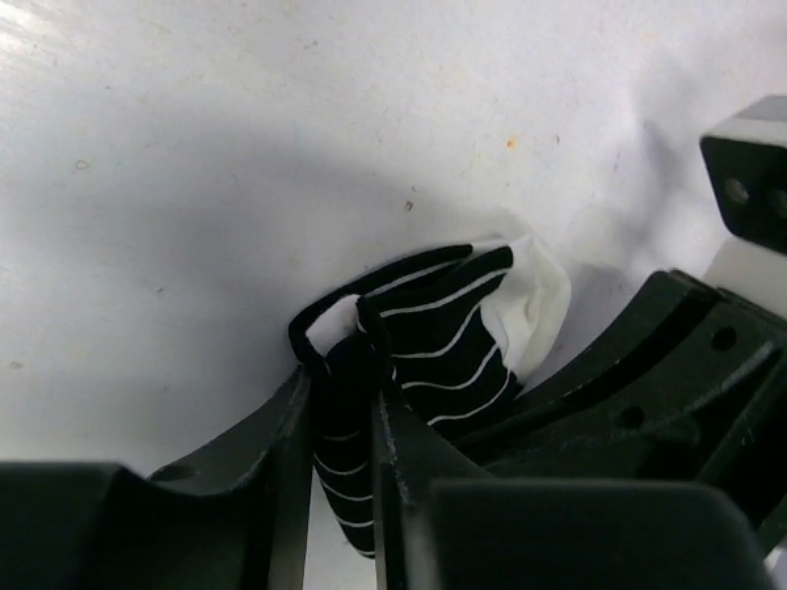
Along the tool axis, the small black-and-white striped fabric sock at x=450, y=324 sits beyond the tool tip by 2 centimetres.
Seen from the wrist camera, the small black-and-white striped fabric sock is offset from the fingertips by 3 centimetres to the right.
